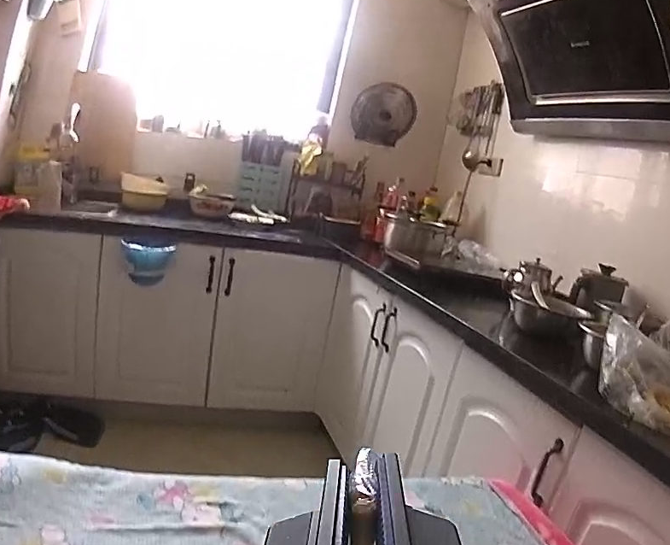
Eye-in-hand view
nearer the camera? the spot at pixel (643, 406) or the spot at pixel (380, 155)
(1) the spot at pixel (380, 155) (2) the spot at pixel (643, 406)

(2)

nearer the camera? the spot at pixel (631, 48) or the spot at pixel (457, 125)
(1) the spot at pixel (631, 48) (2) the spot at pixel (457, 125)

(1)

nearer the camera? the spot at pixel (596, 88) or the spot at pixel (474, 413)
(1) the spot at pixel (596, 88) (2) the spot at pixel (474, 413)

(2)

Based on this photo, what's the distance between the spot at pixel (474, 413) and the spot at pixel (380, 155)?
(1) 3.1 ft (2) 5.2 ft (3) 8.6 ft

(2)

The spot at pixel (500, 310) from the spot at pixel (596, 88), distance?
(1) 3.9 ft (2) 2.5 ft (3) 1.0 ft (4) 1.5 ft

(2)

